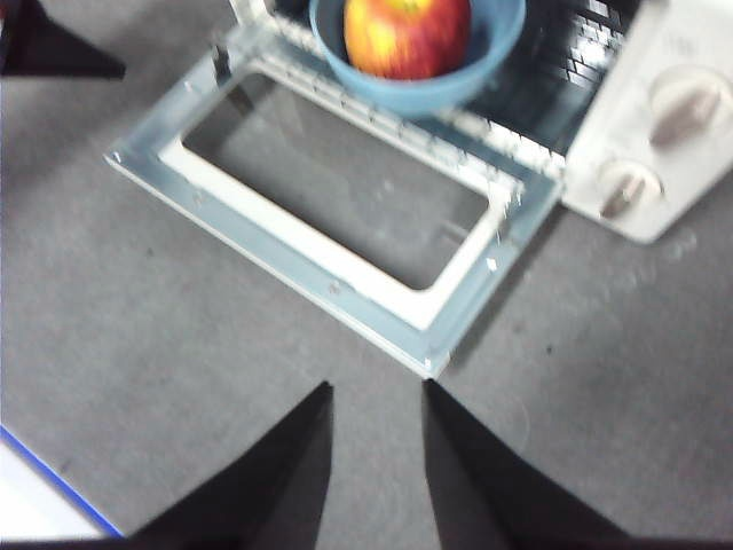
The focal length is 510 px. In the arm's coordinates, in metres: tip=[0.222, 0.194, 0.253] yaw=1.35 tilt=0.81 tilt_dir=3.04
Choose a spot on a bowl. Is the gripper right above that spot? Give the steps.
Bowl: at (423, 88)
Going straight down, the gripper lands at: (416, 470)
Gap right in the image ≈ 0.012 m
Gap up in the image ≈ 0.201 m
Image right, in the arm's axes = (cos(yaw), sin(yaw)) = (cos(1.35), sin(1.35)) = (0.219, 0.976)
Image up, in the arm's axes = (-sin(yaw), cos(yaw)) = (-0.976, 0.219)
Move = gap right × image right + gap up × image up = 0.012 × (0.219, 0.976) + 0.201 × (-0.976, 0.219) = (-0.194, 0.056) m
New position = tip + move = (0.222, 0.194) + (-0.194, 0.056) = (0.028, 0.250) m
Length of the move = √((-0.194)² + 0.056²) = 0.202 m
Lined up (within 0.02 m)? 0.202 ≥ 0.02, so no
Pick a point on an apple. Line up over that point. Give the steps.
Apple: at (406, 34)
Going straight down, the gripper lands at: (416, 470)
Gap right in the image ≈ 0.005 m
Gap up in the image ≈ 0.226 m
Image right, in the arm's axes = (cos(yaw), sin(yaw)) = (cos(1.35), sin(1.35)) = (0.219, 0.976)
Image up, in the arm's axes = (-sin(yaw), cos(yaw)) = (-0.976, 0.219)
Move = gap right × image right + gap up × image up = 0.005 × (0.219, 0.976) + 0.226 × (-0.976, 0.219) = (-0.219, 0.054) m
New position = tip + move = (0.222, 0.194) + (-0.219, 0.054) = (0.003, 0.248) m
Length of the move = √((-0.219)² + 0.054²) = 0.226 m
Lined up before moving (within 0.02 m)? 0.226 ≥ 0.02, so no
